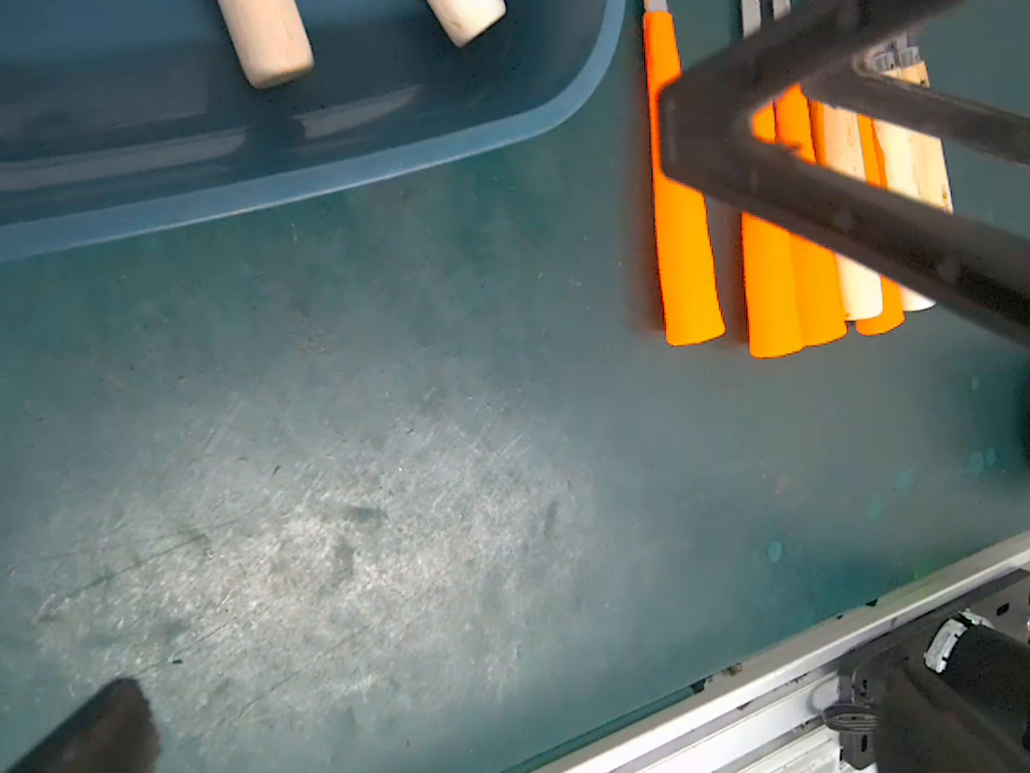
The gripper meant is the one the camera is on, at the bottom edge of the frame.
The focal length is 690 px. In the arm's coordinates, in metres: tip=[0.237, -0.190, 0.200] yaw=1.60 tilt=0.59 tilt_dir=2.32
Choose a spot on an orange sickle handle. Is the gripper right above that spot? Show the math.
Orange sickle handle: at (687, 278)
Where the gripper would land: (270, 442)
Offset right in the image ≈ 0.188 m
Offset up in the image ≈ 0.058 m
Image right, in the arm's axes = (cos(yaw), sin(yaw)) = (cos(1.60), sin(1.60)) = (-0.029, 1.000)
Image up, in the arm's axes = (-sin(yaw), cos(yaw)) = (-1.000, -0.029)
Move = offset right × image right + offset up × image up = 0.188 × (-0.029, 1.000) + 0.058 × (-1.000, -0.029) = (-0.063, 0.186) m
Target = tip + move = (0.237, -0.190) + (-0.063, 0.186) = (0.174, -0.004) m
Distance to move = √((-0.063)² + 0.186²) = 0.196 m
Lined up (within 0.02 m)? 0.196 ≥ 0.02, so no
